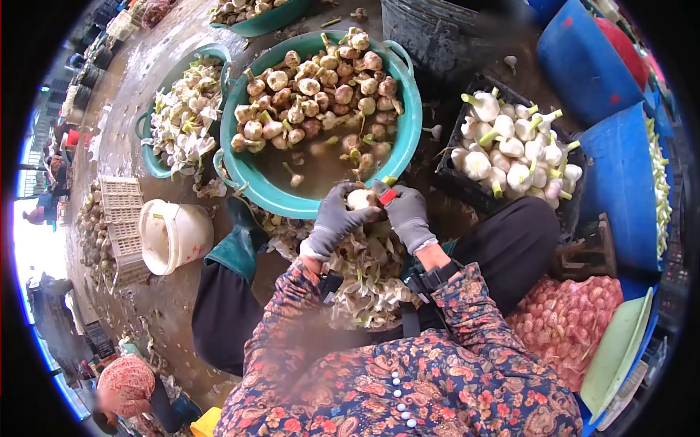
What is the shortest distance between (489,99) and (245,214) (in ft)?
2.477

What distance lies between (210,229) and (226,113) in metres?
0.427

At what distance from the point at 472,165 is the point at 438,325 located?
0.335 m

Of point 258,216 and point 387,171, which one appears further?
point 258,216

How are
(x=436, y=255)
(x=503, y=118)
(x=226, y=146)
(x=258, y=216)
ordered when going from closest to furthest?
1. (x=436, y=255)
2. (x=503, y=118)
3. (x=226, y=146)
4. (x=258, y=216)

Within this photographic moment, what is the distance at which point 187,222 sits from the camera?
22.19 inches

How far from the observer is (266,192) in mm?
546

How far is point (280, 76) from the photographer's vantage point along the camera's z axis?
504mm

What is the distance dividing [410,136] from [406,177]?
0.578 feet

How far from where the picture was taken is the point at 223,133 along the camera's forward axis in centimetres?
51.1

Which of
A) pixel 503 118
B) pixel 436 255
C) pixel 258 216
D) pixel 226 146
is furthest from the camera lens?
pixel 258 216

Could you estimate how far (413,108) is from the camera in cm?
48.1

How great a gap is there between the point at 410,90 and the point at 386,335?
56.1 cm

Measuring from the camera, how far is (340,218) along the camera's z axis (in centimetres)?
37.1

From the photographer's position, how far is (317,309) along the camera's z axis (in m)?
0.664

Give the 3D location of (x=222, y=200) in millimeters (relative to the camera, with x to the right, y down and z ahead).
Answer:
(-480, -74, 698)

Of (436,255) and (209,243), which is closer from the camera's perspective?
(436,255)

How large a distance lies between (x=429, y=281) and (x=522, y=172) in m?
0.321

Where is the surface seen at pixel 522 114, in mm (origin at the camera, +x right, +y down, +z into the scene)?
(417, -268, 398)

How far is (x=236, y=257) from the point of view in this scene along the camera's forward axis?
50.8cm

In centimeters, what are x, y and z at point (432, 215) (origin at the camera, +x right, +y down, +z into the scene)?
(23.2, -1.7, 65.6)

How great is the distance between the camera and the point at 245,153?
0.557 metres
